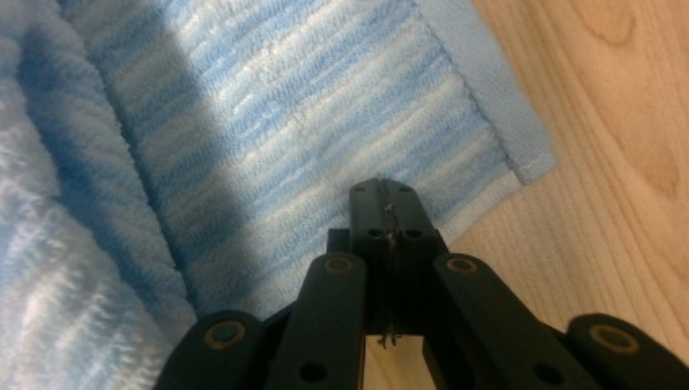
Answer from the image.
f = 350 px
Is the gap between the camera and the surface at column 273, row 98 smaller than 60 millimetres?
no
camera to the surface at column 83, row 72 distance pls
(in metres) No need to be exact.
It's 0.09 metres away.
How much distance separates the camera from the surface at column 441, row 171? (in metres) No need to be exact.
The camera is 0.11 metres from the surface at column 441, row 171.
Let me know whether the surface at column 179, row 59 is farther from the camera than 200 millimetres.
no
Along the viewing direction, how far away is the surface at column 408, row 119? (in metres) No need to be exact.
The depth is 0.11 metres.
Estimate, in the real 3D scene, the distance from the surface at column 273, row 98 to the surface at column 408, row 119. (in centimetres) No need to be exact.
Roughly 4 centimetres in a straight line.
